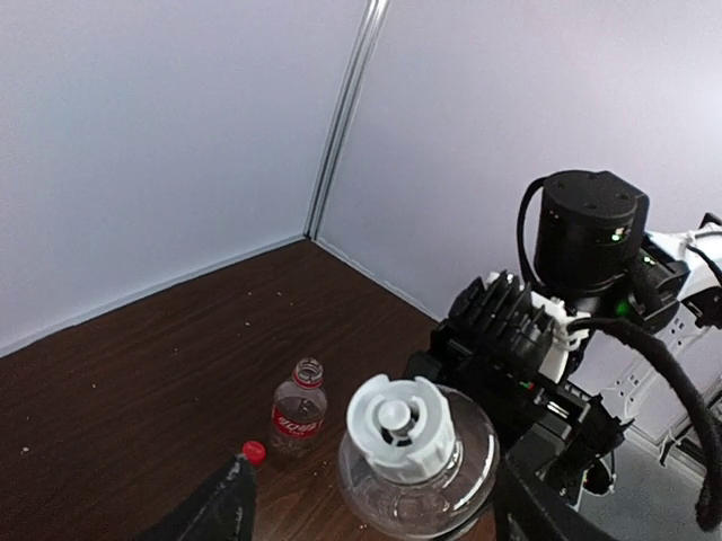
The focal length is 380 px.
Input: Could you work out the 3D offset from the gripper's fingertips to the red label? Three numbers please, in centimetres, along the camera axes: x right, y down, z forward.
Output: (-8.1, 11.3, 30.3)
